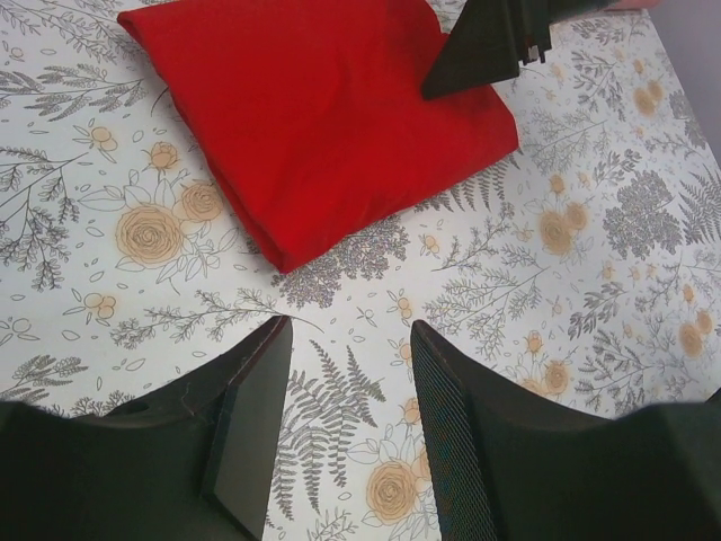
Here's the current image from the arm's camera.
| range to pixel 404,41 | 37 centimetres |
| distance between pixel 389,41 and pixel 658,491 | 40 centimetres |
| pixel 630,242 to pixel 250,280 straight line | 42 centimetres |
| camera-to-pixel 658,491 distance | 3 centimetres |
| pixel 346,351 → pixel 213,294 length | 10 centimetres |
| farther from lens, pixel 389,41 or pixel 630,242 | Pixel 630,242 |
| camera-to-pixel 213,294 distance | 29 centimetres |
| pixel 250,280 distance from viewpoint | 30 centimetres |
